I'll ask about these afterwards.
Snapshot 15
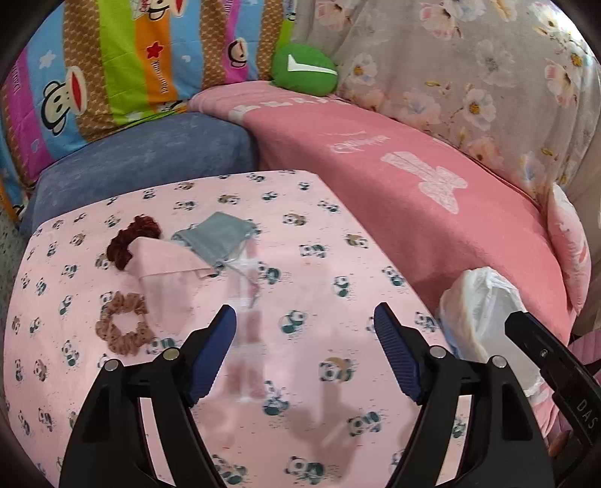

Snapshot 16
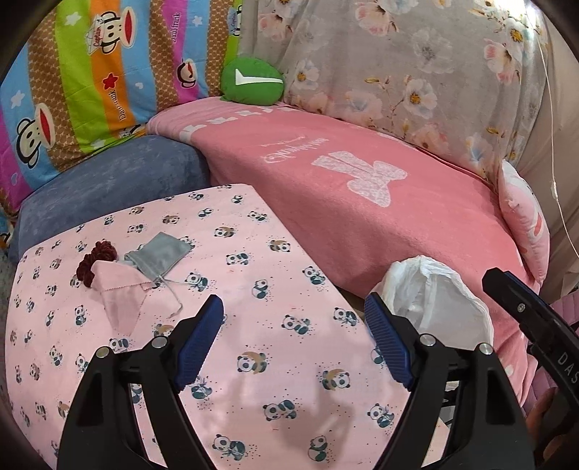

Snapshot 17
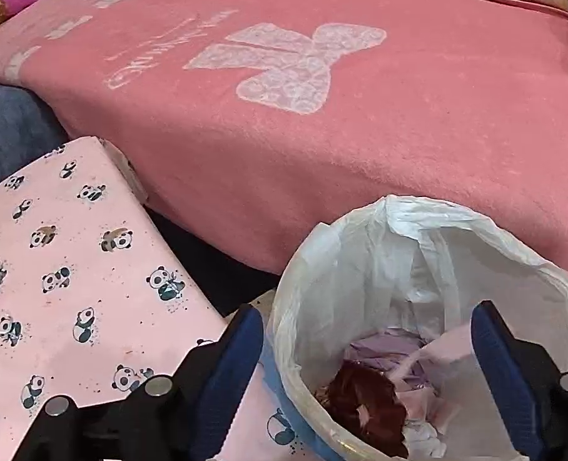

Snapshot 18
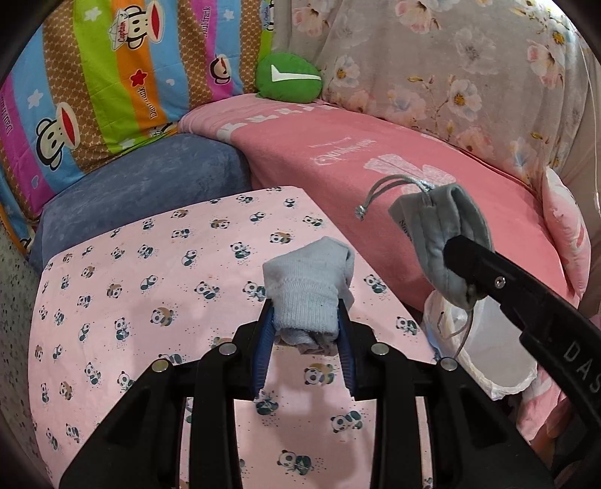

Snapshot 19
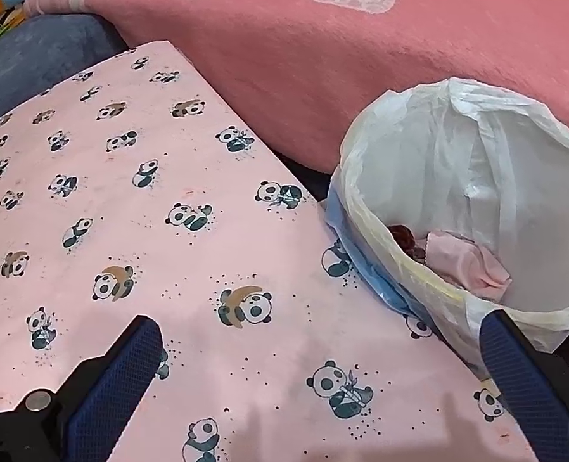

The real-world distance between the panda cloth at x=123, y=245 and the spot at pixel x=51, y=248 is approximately 0.07m.
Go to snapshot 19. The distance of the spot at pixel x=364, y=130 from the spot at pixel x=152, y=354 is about 0.22m.
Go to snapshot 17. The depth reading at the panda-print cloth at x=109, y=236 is 0.35m.
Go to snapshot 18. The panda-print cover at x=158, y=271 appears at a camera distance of 0.31m.
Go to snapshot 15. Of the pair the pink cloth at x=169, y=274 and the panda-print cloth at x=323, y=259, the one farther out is the panda-print cloth.
